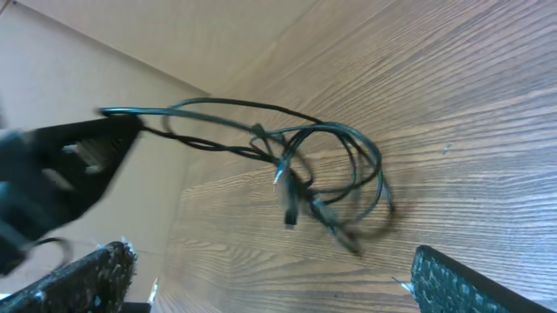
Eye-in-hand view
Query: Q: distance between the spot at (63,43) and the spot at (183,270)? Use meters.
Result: They're about 0.794 m apart.
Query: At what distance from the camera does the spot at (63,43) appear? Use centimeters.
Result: The depth is 87.9 cm.
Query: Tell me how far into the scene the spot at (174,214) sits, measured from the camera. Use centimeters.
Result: Estimated at 97.6 cm.
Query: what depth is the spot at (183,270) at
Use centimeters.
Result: Roughly 75.6 cm from the viewpoint.
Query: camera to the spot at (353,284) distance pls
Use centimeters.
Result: Roughly 32.3 cm.
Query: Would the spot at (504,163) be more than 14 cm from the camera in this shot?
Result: Yes.
